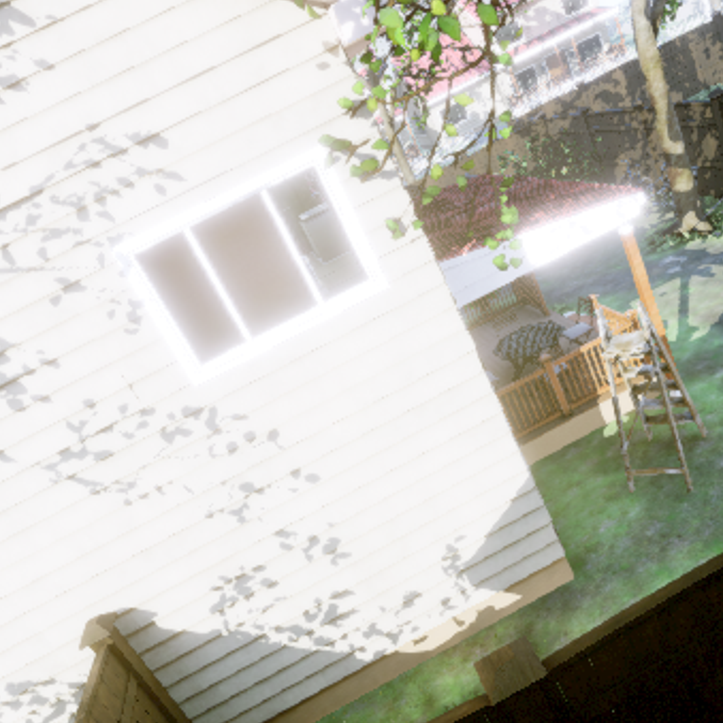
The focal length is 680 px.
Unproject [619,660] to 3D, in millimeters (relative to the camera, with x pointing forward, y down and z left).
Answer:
(4128, 1840, -1601)

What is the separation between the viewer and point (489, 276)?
8639mm

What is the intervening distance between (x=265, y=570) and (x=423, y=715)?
2.25 m

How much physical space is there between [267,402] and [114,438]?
4.64 feet

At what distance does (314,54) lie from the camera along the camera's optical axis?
5.68 metres

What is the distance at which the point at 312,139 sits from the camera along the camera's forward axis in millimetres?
5883

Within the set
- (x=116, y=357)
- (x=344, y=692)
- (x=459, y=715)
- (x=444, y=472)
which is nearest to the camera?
(x=459, y=715)

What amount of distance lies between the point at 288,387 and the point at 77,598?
9.56 feet

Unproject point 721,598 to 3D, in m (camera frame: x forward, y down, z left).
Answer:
(4.13, 1.47, -2.25)

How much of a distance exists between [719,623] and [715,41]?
28812mm

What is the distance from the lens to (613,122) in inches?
743

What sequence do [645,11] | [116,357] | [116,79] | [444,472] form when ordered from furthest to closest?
[645,11] → [444,472] → [116,357] → [116,79]

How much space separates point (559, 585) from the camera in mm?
7736

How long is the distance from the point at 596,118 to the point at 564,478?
554 inches

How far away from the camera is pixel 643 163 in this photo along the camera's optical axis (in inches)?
723

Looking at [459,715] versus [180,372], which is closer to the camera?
[459,715]

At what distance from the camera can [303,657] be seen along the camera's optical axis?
740 cm

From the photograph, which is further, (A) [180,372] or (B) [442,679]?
(B) [442,679]

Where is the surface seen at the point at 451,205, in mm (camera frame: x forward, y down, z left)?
(11968, -2747, -1614)

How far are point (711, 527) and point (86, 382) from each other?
21.9 feet

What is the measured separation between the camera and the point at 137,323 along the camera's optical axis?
609cm

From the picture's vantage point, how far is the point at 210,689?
731cm

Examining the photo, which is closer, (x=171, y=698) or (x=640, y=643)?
(x=640, y=643)
